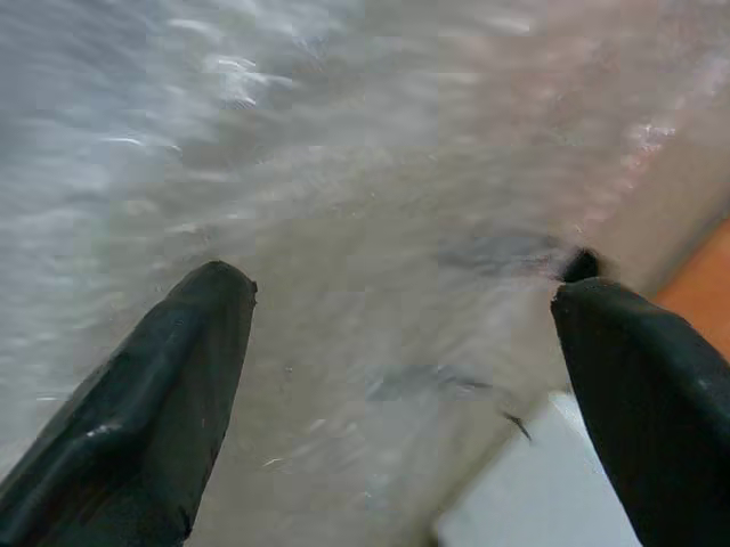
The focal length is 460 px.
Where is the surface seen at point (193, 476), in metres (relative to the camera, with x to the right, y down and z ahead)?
(-0.026, 0.031, 0.068)

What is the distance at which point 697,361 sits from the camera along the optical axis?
0.206 ft

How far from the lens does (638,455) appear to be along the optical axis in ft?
0.237

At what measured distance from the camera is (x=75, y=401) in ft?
0.186

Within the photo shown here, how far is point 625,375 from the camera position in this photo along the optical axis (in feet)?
0.240

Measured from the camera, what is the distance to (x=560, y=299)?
9.6 cm

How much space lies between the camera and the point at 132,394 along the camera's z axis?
0.058 metres

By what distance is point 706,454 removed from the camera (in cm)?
5.8

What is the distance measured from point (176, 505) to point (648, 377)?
0.070 metres

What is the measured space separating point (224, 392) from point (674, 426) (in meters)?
0.069

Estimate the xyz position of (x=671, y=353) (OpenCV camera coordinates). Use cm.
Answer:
(4.2, 1.2, 6.5)

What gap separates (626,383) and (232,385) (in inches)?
2.67

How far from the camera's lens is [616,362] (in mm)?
75

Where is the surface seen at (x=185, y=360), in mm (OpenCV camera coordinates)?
(-25, 13, 64)

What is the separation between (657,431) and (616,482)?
1.8cm

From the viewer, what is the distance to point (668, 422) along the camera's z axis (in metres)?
0.064

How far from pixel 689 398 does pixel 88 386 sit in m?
0.077
